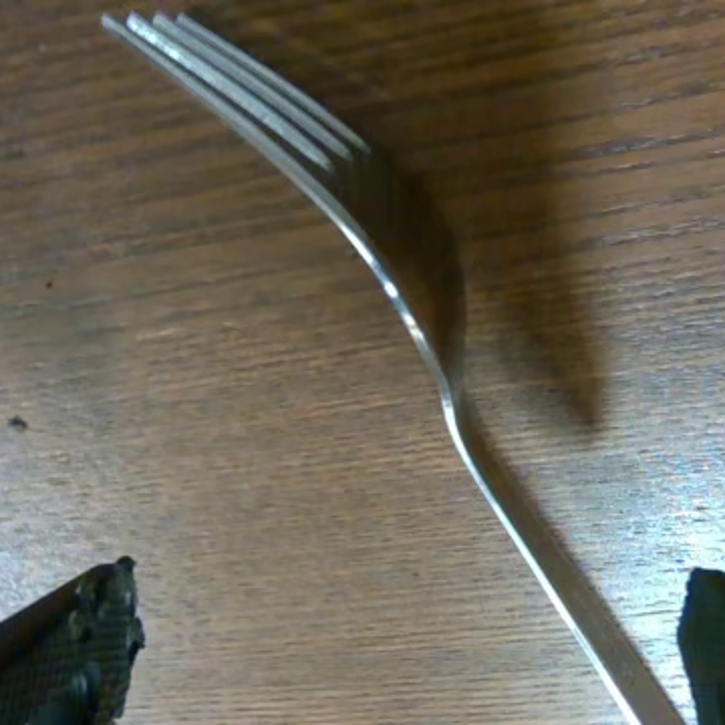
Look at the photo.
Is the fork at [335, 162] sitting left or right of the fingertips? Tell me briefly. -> Left for the fork at [335, 162].
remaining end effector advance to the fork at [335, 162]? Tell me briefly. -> 2.9 centimetres along the approach axis.
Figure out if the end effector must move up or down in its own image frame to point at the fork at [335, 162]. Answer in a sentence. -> It's up.
